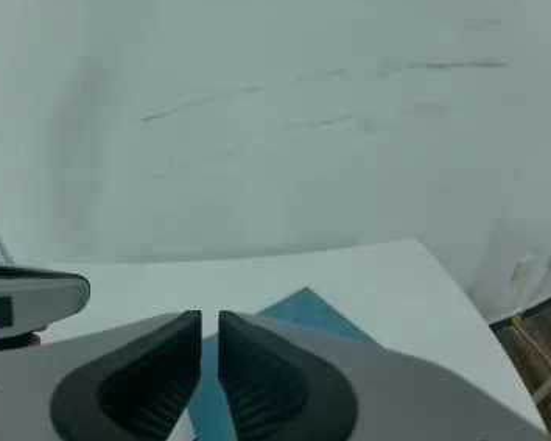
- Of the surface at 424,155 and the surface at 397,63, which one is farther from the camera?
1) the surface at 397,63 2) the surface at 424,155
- 2
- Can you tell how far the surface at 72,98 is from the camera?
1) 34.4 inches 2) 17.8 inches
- 2
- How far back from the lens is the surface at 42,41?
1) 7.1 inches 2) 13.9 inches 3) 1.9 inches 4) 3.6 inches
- 2
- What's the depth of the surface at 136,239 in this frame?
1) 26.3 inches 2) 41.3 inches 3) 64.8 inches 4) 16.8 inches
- 1
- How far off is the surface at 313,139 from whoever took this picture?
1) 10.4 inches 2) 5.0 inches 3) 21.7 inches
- 3
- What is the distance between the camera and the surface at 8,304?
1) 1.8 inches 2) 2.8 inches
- 2
